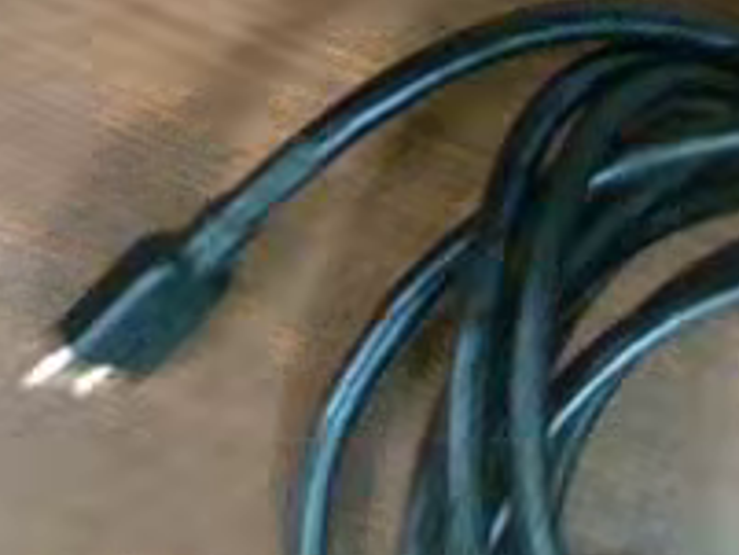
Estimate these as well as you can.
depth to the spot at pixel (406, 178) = 17 centimetres.
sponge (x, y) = Not in frame.
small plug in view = 1.
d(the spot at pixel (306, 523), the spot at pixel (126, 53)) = 7 centimetres.
